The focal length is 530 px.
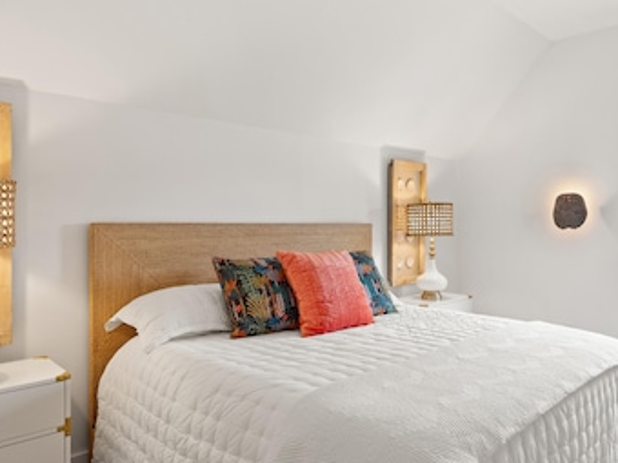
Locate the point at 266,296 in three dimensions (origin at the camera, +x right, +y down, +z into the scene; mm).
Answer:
(-191, 323, 2668)

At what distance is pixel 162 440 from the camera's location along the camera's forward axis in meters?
2.07

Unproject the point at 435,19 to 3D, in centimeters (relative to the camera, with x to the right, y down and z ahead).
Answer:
(81, -134, 326)

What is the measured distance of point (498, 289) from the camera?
4.40 meters

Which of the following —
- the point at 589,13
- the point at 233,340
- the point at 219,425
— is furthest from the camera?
the point at 589,13

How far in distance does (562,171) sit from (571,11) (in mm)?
1186

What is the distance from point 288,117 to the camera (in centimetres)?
343

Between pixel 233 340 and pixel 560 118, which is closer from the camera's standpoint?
pixel 233 340

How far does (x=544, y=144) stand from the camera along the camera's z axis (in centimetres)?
407

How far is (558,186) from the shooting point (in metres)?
3.96

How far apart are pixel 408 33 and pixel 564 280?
225 cm

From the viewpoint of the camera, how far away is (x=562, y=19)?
354cm

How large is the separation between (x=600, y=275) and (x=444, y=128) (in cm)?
170

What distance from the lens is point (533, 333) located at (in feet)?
7.67

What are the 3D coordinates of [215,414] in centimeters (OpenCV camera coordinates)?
(-30, 61, 183)

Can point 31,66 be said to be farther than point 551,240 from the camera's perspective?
No

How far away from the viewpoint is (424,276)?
4.05 meters

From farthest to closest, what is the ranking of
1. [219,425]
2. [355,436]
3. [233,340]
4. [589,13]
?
[589,13] > [233,340] > [219,425] > [355,436]

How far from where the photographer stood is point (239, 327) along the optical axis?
2.56 metres

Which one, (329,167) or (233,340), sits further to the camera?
(329,167)

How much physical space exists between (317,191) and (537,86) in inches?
80.7

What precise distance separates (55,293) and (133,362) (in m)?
0.55

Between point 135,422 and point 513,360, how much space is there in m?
1.53
